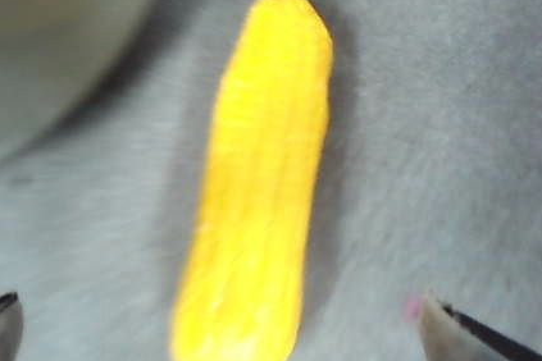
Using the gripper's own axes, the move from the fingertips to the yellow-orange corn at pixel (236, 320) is 0.1 centimetres to the right, 2.8 centimetres down and 3.8 centimetres forward.
